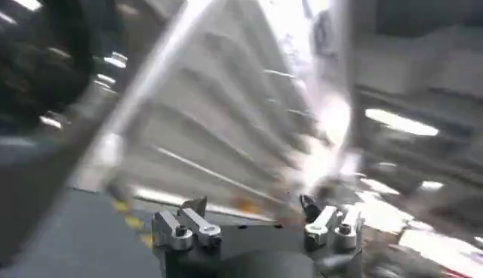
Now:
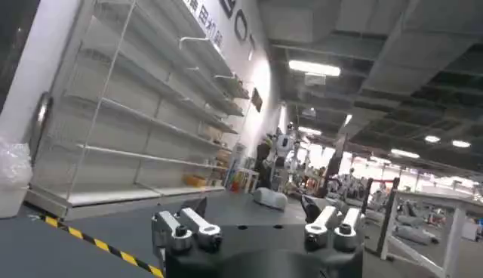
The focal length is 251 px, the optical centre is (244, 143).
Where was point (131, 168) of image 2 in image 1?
[192, 177]
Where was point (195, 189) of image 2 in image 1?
[242, 214]
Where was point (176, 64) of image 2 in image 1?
[257, 93]
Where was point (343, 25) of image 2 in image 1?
[444, 84]
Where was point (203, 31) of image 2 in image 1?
[290, 68]
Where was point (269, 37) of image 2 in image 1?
[355, 82]
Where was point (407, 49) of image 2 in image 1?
out of view
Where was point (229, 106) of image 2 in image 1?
[297, 141]
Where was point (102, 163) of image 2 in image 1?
[169, 166]
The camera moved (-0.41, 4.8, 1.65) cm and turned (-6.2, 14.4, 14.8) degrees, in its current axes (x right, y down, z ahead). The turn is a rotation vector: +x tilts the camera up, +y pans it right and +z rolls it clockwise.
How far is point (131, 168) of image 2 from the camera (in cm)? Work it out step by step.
Match in image 1: (192, 177)
Lens distortion: small
Corrected for the turn = (192, 177) rotated by (6.2, -14.4, -14.8) degrees = (131, 173)
Shift in y = 173 - 168 = 5 px, too small to triangulate
Estimated depth ≈ 225.2 cm
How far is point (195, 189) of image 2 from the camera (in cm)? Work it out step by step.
Match in image 1: (242, 214)
Lens distortion: small
Corrected for the turn = (242, 214) rotated by (6.2, -14.4, -14.8) degrees = (194, 193)
Shift in y = 193 - 189 = 4 px, too small to triangulate
Estimated depth ≈ 333.0 cm
